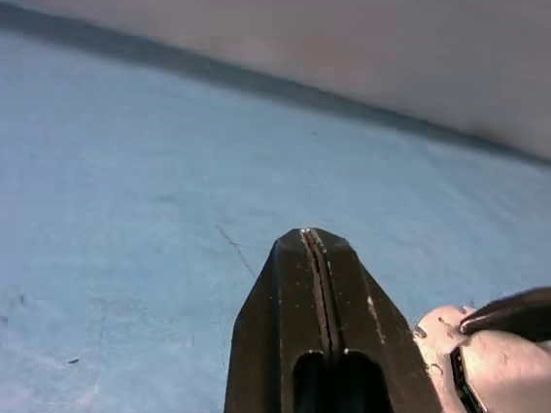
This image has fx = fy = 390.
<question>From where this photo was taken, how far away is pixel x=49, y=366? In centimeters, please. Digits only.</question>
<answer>14.4</answer>
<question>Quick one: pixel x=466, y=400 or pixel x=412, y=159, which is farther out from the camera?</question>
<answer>pixel x=412, y=159</answer>
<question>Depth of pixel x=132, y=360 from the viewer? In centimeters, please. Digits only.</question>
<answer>15.7</answer>
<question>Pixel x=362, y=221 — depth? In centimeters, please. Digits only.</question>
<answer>31.6</answer>
